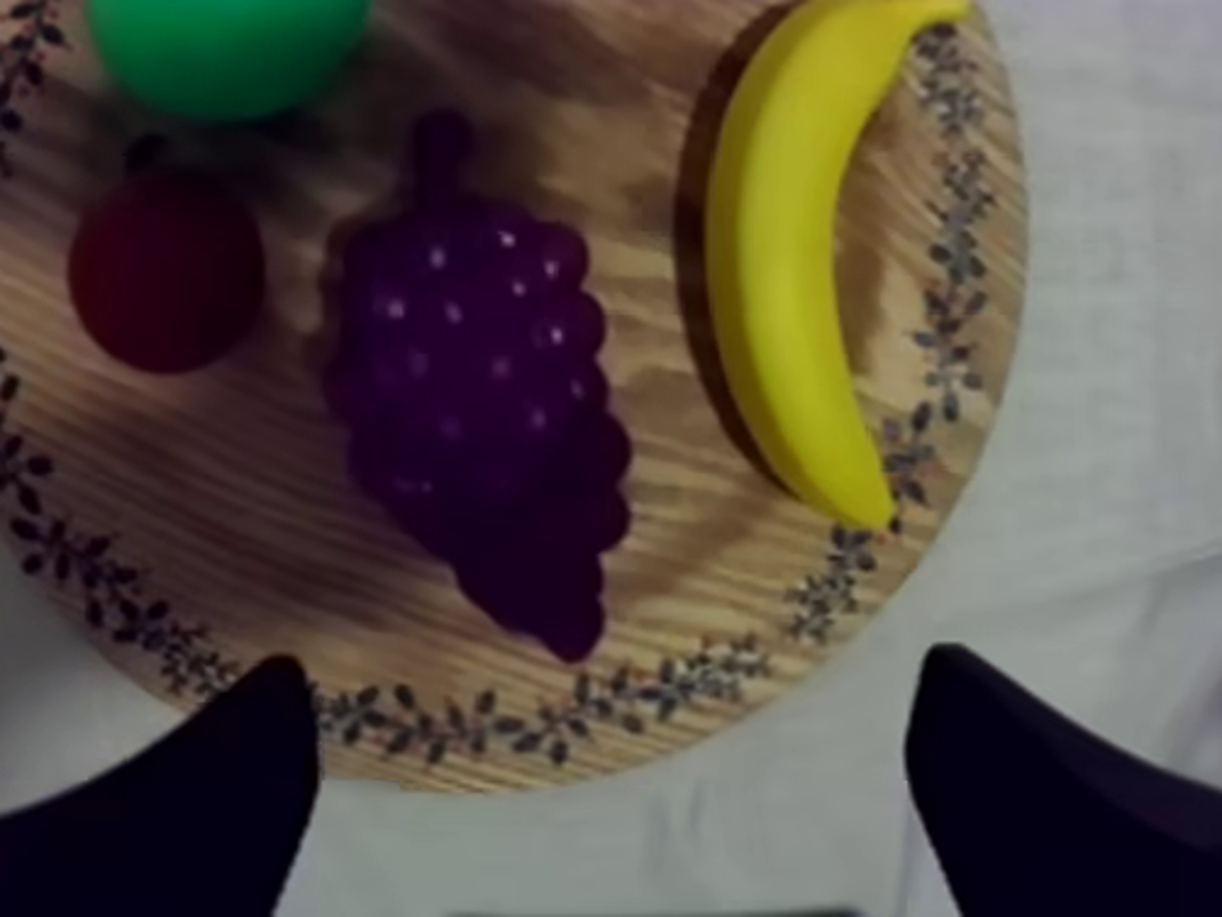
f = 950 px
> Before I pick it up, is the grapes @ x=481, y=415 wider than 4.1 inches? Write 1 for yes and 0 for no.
0
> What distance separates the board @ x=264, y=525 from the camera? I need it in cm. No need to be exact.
About 26 centimeters from the camera.
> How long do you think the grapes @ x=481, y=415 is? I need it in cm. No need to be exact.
It's about 13 centimeters long.
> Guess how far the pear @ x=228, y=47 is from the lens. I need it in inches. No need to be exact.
Roughly 7 inches.
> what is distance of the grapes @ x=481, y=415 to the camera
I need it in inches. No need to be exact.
The grapes @ x=481, y=415 sits about 8 inches away.
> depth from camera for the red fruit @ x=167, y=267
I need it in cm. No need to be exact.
Around 19 centimeters.
